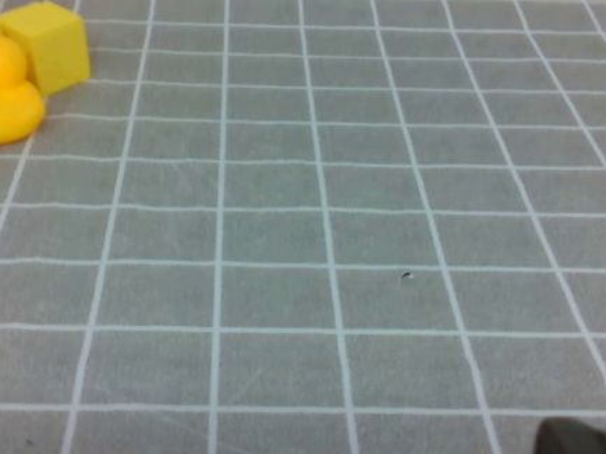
Operator: Please compare the point at x=219, y=3 and the point at x=550, y=132 and say which is nearer to the camera.
Robot: point at x=550, y=132
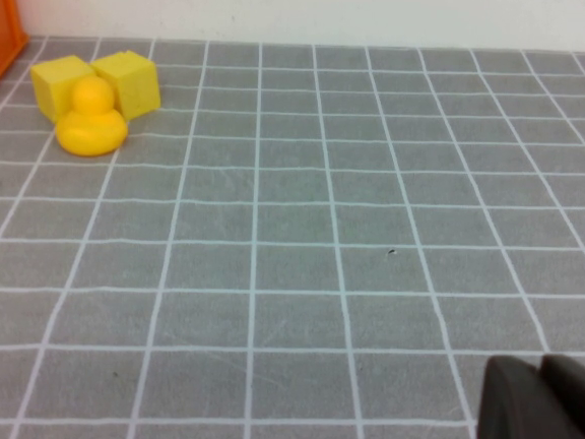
Operator: Please compare the point at x=84, y=24 and the point at x=147, y=181 and say which is nearer to the camera.
Robot: point at x=147, y=181
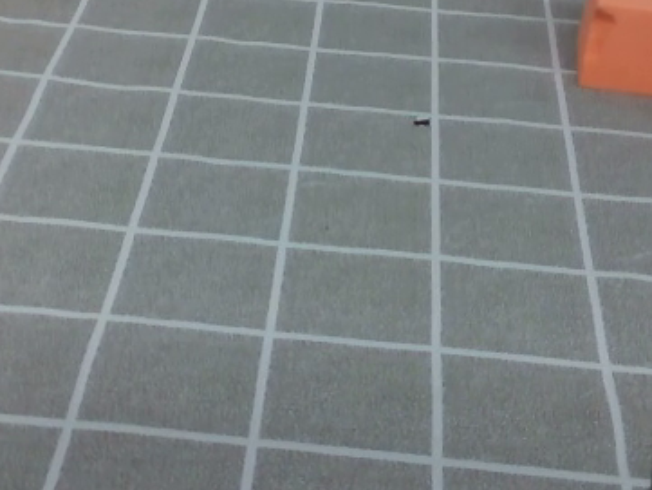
Operator: Please compare the point at x=168, y=487 and the point at x=289, y=263 and say which is nearer to the camera.
Robot: point at x=168, y=487
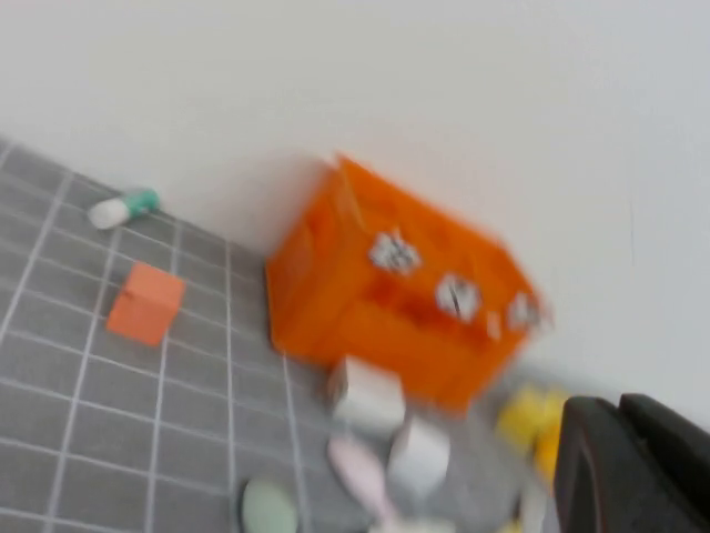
Operator: Please compare the point at x=213, y=269 and the point at x=661, y=219 and say which is nearer to the camera.
Robot: point at x=213, y=269
